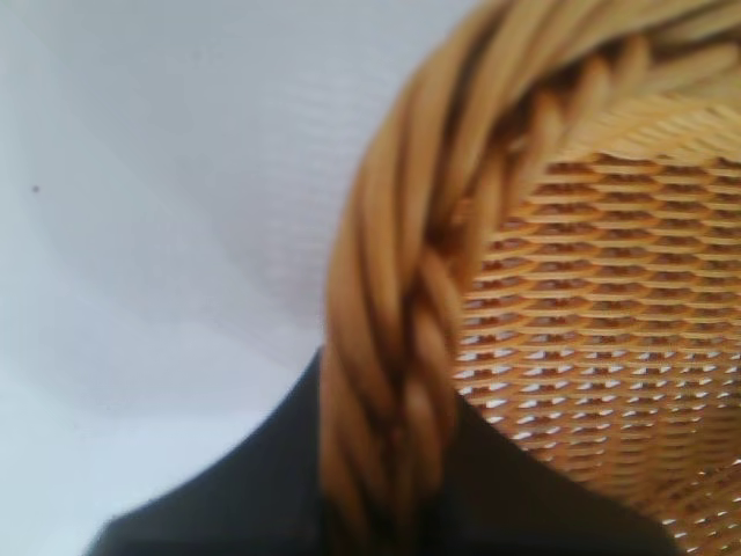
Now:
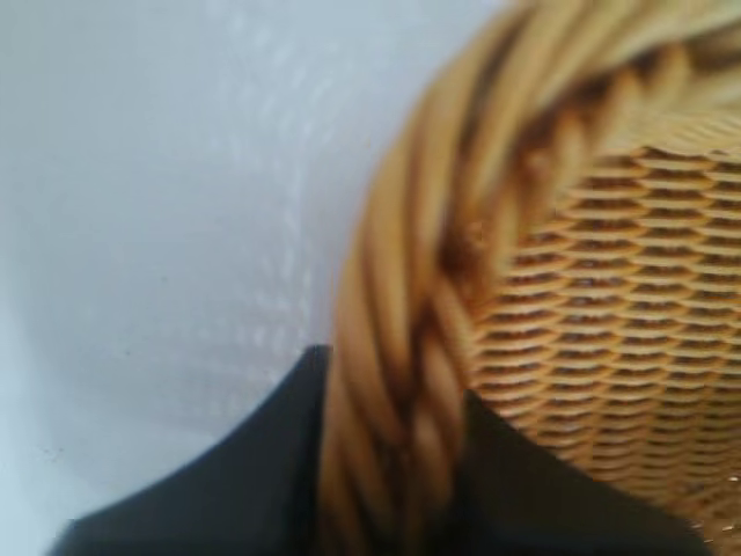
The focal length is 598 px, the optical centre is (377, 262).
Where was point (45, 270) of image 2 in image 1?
[181, 187]
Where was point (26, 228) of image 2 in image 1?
[178, 155]
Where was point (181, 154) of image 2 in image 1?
[292, 127]
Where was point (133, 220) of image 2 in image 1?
[249, 166]
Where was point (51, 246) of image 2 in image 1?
[190, 171]
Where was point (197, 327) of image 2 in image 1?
[271, 254]
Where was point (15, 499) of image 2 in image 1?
[107, 358]
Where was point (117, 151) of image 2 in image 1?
[252, 115]
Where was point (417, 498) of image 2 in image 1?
moved
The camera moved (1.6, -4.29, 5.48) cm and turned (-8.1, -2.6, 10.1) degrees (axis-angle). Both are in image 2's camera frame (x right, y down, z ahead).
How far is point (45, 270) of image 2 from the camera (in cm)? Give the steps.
In image 1: (181, 187)
Lens distortion: small
With the camera's turn undone = (181, 187) rotated by (8.1, 2.6, -10.1) degrees = (189, 135)
Shift in x = 189 - 45 = 144 px
Pixels from centre = 189 - 377 = -188 px
Depth = (focal length × move right - pixels from centre × move ahead) / shift = (598 × 1.6 - (-188) × 5.48) / 144 = (956.8 - (-1030.24)) / 144 = 1987.04 / 144 = 13.8 cm
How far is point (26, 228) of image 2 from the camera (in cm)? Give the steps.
In image 1: (178, 155)
Lens distortion: small
With the camera's turn undone = (178, 155) rotated by (8.1, 2.6, -10.1) degrees = (179, 103)
Shift in x = 179 - 26 = 153 px
Pixels from centre = 179 - 377 = -198 px
Depth = (focal length × move right - pixels from centre × move ahead) / shift = (598 × 1.6 - (-198) × 5.48) / 153 = (956.8 - (-1085.04)) / 153 = 2041.84 / 153 = 13.3 cm
